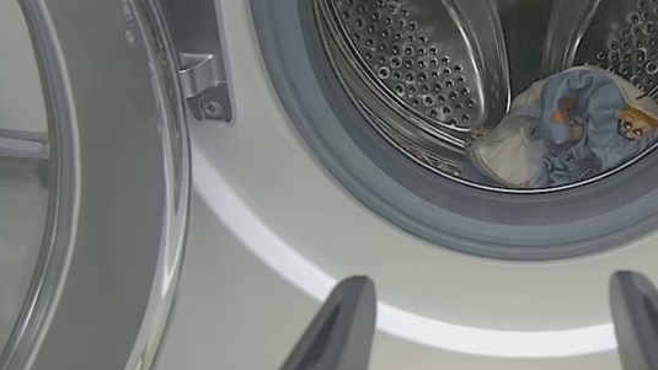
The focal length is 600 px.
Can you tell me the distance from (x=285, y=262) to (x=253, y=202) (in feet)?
0.15

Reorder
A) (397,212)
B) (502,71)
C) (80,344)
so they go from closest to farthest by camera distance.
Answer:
(80,344) → (397,212) → (502,71)

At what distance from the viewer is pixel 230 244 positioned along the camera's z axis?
16.91 inches

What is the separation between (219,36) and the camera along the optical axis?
0.38 m

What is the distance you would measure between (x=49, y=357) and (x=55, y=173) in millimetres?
78

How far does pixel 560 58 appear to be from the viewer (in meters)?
0.62

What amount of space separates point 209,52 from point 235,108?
0.123ft

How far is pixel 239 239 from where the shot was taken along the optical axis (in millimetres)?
426

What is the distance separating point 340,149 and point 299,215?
2.34 inches

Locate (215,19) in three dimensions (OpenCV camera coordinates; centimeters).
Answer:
(-6.2, -9.5, 37.7)

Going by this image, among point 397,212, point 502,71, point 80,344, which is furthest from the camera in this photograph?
point 502,71

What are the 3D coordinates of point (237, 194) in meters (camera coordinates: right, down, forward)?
(-0.059, 0.008, 0.430)

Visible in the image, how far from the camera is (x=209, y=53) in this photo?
38.4 centimetres

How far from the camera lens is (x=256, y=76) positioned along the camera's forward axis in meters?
0.39

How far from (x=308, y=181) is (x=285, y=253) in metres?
0.06

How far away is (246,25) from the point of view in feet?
1.24

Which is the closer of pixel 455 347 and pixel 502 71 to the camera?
pixel 455 347

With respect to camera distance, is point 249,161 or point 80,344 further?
point 249,161

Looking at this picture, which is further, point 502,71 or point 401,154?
point 502,71

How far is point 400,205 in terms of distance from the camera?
40.4 centimetres

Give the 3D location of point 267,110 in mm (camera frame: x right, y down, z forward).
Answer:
(-36, -46, 399)

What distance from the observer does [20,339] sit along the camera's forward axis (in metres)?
0.28

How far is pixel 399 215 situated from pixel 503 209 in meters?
0.07
